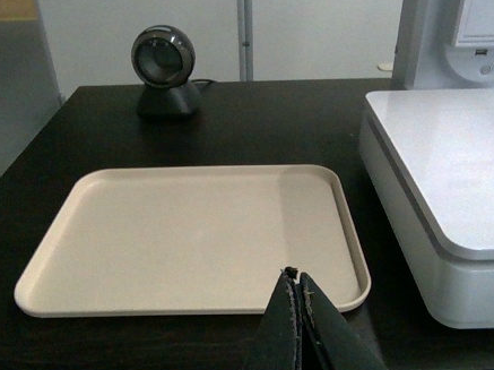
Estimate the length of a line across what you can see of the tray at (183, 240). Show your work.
True span ≈ 30.1 cm
Endpoints: (40, 243), (356, 237)
Span in pixels = sqrt((356 - 40)^2 + (243 - 237)^2) = 316 px
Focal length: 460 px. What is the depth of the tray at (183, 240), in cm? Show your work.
Distance = focal length * true span / span in pixels = 460 * 30.1 / 316 = 43.8 cm
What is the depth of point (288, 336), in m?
0.08
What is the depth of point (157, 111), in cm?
68.0
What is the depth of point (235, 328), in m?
0.36
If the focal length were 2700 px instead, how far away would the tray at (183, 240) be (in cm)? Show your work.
Distance = focal length * true span / span in pixels = 2700 * 30.1 / 316 = 257.2 cm
